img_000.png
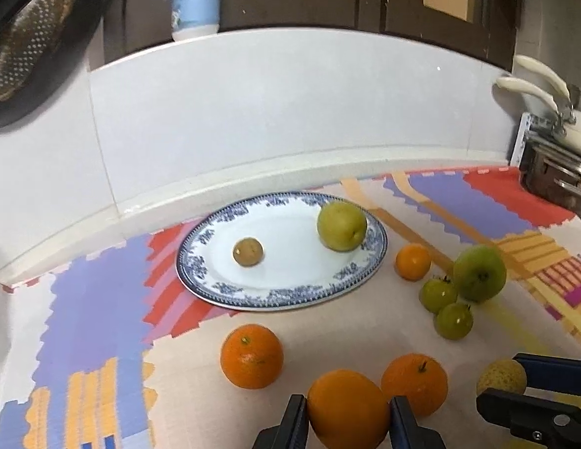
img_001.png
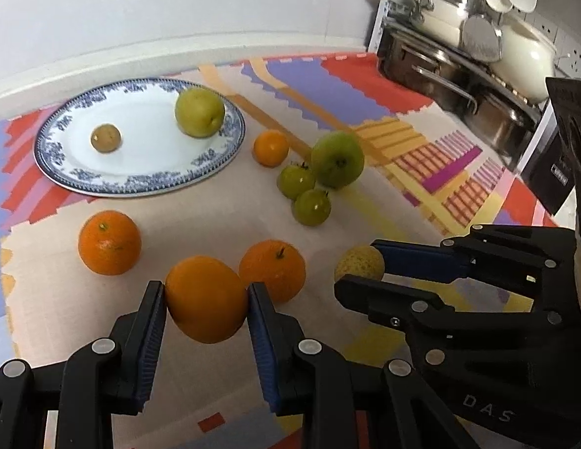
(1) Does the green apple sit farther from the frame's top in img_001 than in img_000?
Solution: no
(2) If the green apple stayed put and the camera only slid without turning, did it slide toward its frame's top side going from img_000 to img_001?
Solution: no
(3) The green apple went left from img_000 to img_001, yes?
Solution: yes
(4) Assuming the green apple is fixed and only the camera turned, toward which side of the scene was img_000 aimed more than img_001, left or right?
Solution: left
